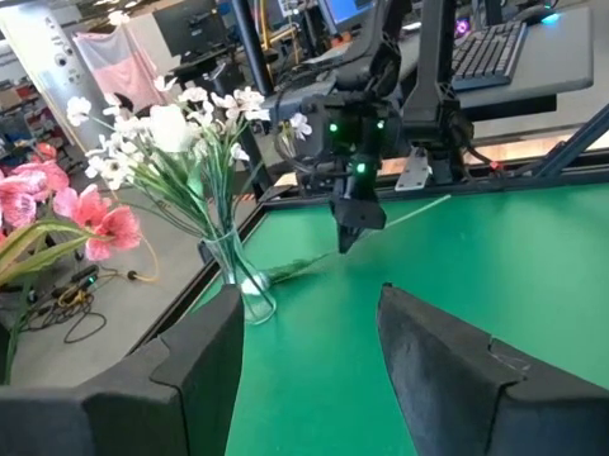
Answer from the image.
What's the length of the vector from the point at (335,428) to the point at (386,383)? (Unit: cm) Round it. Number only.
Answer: 7
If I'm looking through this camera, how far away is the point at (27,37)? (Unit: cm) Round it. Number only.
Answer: 474
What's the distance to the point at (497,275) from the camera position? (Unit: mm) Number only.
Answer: 508
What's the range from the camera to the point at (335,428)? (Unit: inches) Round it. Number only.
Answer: 16
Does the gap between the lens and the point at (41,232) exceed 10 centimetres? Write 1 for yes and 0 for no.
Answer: 1
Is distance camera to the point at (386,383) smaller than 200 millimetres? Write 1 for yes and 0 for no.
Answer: 0
